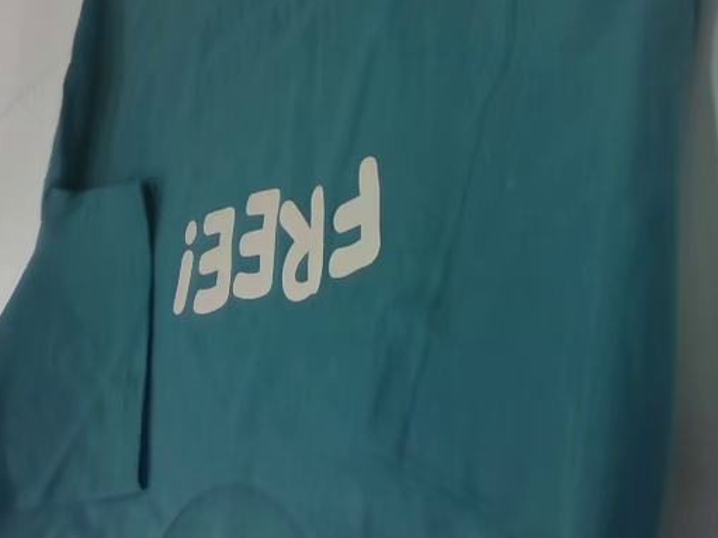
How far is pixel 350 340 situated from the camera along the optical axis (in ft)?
1.106

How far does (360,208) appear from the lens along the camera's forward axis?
1.158ft

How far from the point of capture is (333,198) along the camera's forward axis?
36.9 cm

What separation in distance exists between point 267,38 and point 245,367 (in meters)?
0.175

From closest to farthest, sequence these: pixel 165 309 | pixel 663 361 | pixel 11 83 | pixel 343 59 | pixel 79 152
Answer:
pixel 663 361
pixel 343 59
pixel 165 309
pixel 79 152
pixel 11 83

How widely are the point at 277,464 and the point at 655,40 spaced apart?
0.220m

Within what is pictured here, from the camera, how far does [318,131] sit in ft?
1.280

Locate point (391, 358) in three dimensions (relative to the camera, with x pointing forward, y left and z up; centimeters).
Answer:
(31.5, -1.2, -3.3)

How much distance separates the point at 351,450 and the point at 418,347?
0.159 feet

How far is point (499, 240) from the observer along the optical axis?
289mm

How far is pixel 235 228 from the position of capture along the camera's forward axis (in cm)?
43.3

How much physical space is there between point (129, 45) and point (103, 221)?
0.143m

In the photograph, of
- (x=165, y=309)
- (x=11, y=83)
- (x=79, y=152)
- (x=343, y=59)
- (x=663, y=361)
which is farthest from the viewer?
(x=11, y=83)

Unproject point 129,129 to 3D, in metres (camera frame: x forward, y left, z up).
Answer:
(0.569, 0.152, 0.092)

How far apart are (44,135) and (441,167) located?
0.514 metres

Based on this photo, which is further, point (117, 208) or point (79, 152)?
point (79, 152)

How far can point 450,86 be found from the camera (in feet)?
1.063

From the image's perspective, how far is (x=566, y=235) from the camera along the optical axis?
265mm

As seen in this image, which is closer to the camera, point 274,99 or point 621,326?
point 621,326

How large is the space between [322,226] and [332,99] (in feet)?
0.198

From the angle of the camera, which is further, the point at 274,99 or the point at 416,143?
the point at 274,99

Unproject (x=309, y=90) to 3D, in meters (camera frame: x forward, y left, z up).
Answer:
(0.403, 0.023, 0.085)

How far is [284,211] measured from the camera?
40.0 cm
